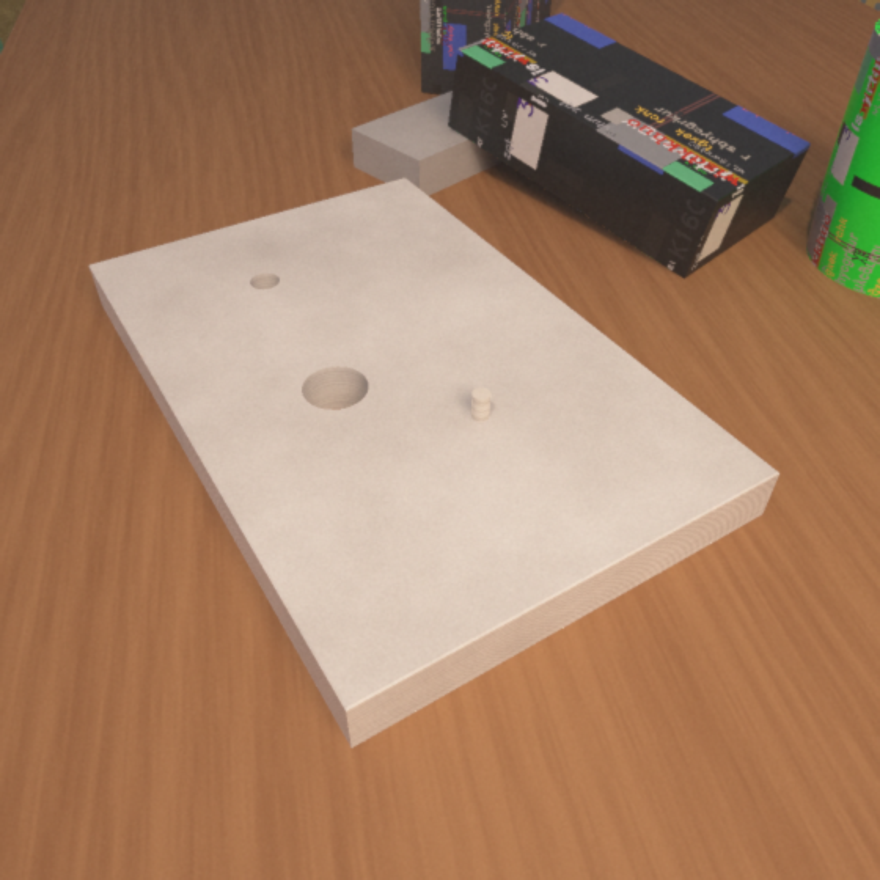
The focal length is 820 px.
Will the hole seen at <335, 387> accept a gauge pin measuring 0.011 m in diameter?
yes
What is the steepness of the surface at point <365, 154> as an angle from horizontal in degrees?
90°
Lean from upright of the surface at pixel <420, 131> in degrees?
90°
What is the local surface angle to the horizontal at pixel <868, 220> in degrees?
87°
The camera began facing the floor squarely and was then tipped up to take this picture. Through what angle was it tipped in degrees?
46°
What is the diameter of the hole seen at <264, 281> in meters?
0.011 m
